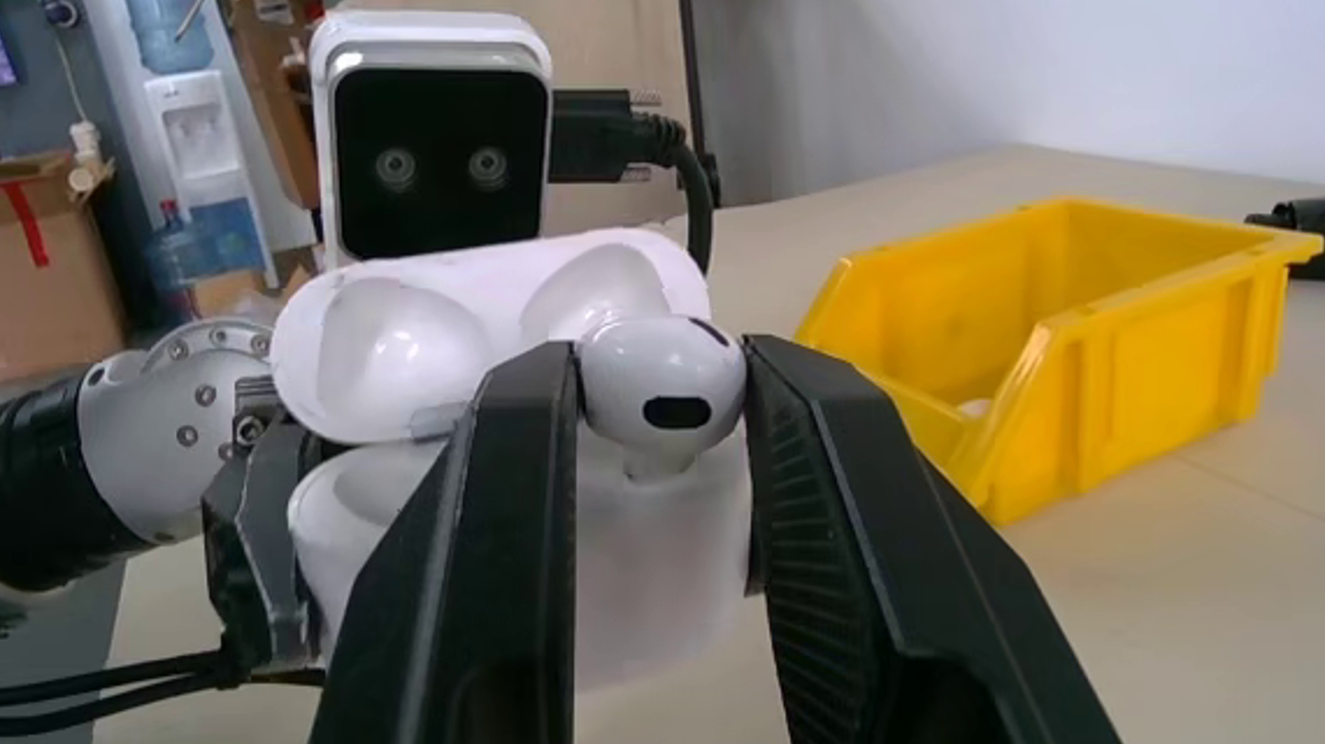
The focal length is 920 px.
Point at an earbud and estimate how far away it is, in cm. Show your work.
Pixel: (661, 377)
Opposite edges: (657, 320), (674, 473)
Apparent size = √((674 - 657)² + (473 - 320)²) = 154 px
Actual size ≈ 1.7 cm
Distance = focal length × actual size / apparent size = 920 × 1.7 / 154 = 10.2 cm
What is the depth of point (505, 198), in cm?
18.1
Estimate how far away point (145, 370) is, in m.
0.243
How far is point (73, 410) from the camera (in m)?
0.242
